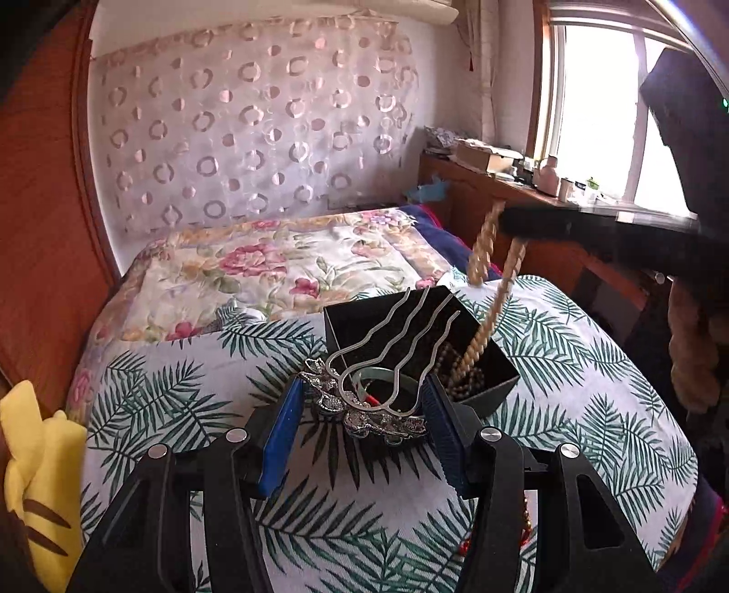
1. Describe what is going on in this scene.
A gripper holds a silvery, wavy-toothed hair accessory with an ornate edge above a bed. Behind it is an open dark container with beads in it, and another dark arm at the right is holding a beaded strand. Patterned bedding, a decorated wall and a bright window fill the background.
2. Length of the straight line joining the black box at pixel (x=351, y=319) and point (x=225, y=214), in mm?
around 1891 millimeters
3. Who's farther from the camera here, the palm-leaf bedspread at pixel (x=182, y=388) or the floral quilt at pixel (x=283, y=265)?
the floral quilt
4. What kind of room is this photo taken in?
It is a bedroom with a bed beside a bright window.
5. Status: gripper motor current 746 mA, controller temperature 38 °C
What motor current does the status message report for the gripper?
746 mA
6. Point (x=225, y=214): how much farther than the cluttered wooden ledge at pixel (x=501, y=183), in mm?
around 376 millimeters
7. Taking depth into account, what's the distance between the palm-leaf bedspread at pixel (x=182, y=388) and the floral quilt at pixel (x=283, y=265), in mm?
around 780 millimeters
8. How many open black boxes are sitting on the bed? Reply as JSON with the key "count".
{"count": 1}
